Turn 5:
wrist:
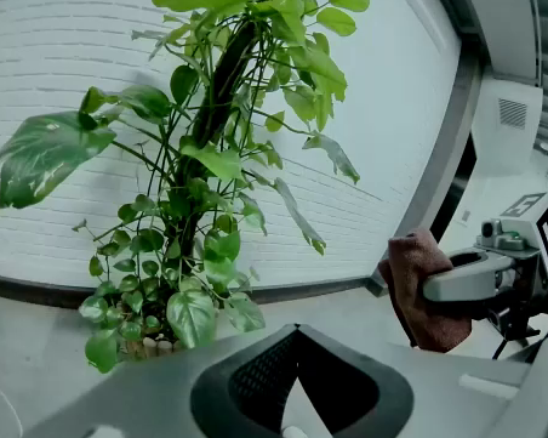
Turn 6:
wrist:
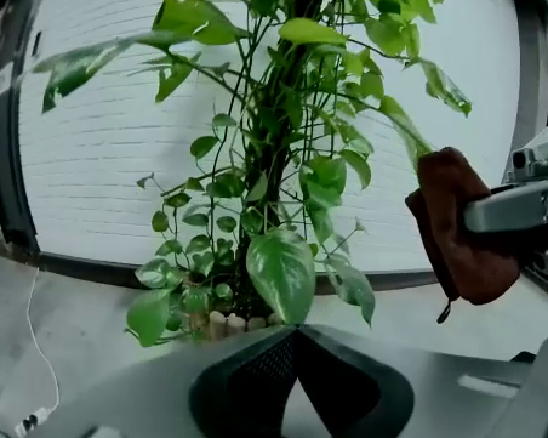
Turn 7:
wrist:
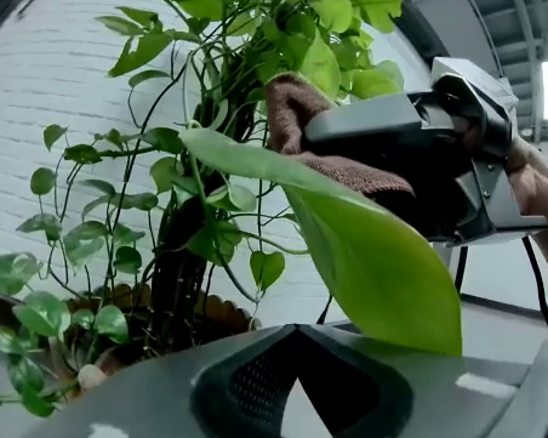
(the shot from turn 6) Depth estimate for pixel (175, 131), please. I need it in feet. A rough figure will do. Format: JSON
{"answer_ft": 2}
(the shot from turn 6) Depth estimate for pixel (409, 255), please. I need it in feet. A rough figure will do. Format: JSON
{"answer_ft": 4}
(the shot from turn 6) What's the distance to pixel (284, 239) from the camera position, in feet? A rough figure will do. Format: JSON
{"answer_ft": 1}
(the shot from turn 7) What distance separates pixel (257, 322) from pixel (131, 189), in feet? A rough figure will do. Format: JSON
{"answer_ft": 2}
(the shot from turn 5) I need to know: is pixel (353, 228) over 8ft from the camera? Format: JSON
{"answer": false}
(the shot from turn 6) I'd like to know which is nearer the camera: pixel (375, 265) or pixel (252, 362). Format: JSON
{"answer": "pixel (252, 362)"}
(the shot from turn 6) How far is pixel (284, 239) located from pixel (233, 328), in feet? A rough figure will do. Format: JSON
{"answer_ft": 1}
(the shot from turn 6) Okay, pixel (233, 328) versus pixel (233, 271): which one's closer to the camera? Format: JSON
{"answer": "pixel (233, 328)"}
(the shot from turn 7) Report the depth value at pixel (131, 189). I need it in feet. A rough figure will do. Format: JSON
{"answer_ft": 2}
